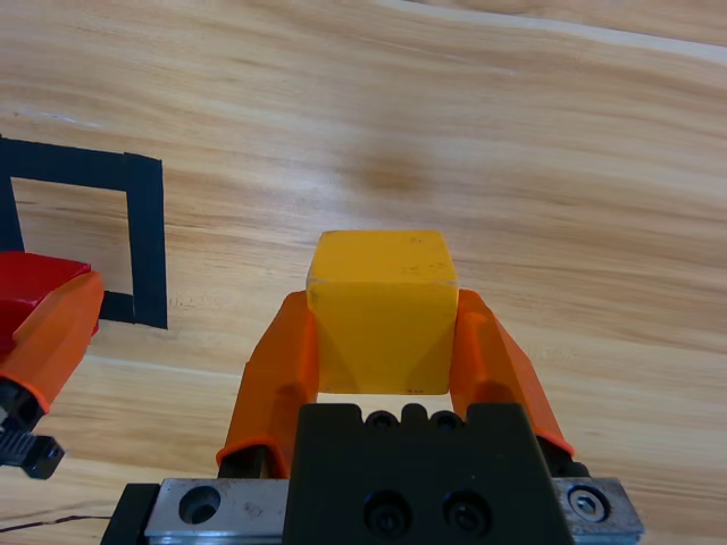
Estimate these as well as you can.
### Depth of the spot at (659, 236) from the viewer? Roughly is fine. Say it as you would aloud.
twenty-four centimetres

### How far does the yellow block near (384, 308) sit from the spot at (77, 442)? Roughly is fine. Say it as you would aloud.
thirty centimetres

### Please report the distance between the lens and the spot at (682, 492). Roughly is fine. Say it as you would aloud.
thirty-two centimetres

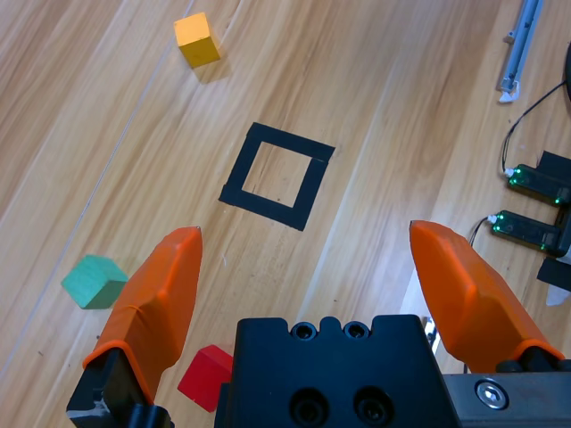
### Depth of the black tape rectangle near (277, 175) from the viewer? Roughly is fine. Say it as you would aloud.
forty centimetres

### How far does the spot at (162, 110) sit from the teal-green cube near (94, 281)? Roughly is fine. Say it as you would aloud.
twenty-two centimetres

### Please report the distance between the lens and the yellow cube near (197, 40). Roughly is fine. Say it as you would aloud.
forty-one centimetres

